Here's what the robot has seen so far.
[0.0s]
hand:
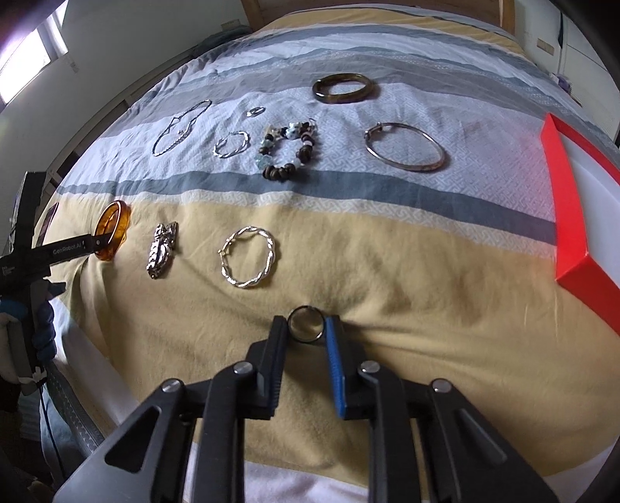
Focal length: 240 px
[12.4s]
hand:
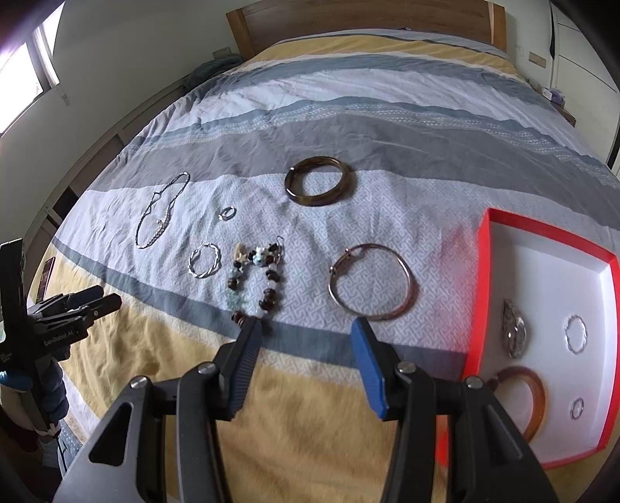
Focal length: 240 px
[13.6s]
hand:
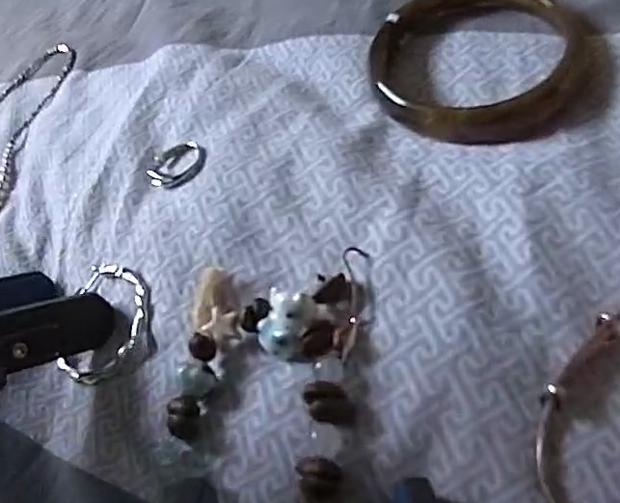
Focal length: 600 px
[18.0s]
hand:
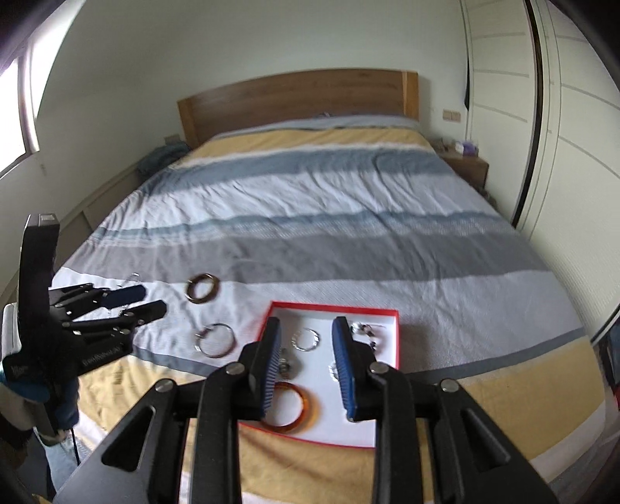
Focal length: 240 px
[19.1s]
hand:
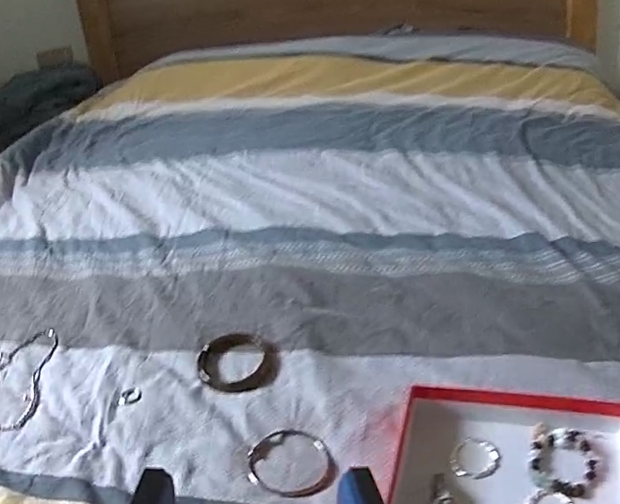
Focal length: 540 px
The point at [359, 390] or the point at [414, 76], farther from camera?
the point at [414, 76]
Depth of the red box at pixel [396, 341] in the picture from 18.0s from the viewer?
31.1 cm
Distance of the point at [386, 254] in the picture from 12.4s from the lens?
19.9 cm
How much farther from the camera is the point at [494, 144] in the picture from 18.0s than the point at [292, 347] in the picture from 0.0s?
101.9 cm
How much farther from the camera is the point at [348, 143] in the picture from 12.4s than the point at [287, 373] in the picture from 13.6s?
14.7 cm
